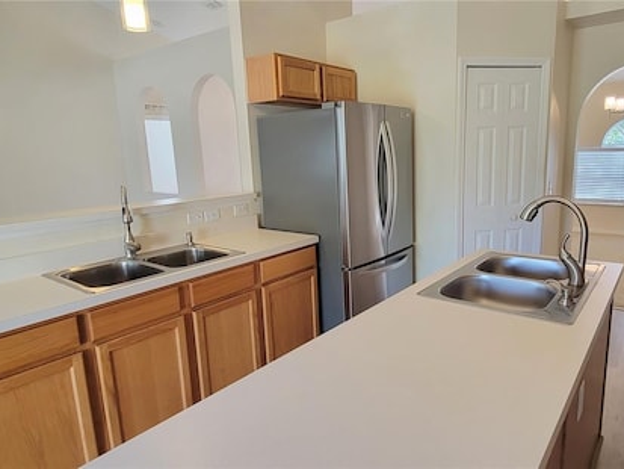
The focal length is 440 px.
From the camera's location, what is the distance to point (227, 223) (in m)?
3.04

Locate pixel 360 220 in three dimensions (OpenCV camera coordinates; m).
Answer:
(0.32, -0.09, 2.90)

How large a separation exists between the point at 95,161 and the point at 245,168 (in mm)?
3747

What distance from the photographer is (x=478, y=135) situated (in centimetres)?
336

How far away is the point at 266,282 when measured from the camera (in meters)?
2.52

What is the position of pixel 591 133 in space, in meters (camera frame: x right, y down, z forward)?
(4.59, -1.65, 7.27)

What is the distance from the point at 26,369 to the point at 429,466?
4.89 ft

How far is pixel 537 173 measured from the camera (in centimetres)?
343

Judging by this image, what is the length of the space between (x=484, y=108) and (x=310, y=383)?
2.93 m

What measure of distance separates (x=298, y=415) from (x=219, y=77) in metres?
4.84

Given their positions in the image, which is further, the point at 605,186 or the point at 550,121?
the point at 605,186

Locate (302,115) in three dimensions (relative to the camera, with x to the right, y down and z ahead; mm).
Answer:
(-57, -756, 2836)

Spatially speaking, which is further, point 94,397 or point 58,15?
point 58,15

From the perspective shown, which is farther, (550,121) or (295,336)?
(550,121)

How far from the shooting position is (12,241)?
202 cm

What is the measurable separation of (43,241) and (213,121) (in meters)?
3.93

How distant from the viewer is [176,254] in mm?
2543

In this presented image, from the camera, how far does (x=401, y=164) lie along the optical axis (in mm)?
3268

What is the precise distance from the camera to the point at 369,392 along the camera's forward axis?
0.97 metres

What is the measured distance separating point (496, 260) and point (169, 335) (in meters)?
1.52

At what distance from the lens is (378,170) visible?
3.02m

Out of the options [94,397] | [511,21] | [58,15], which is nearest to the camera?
[94,397]

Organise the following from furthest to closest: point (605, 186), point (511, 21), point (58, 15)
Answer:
1. point (605, 186)
2. point (58, 15)
3. point (511, 21)
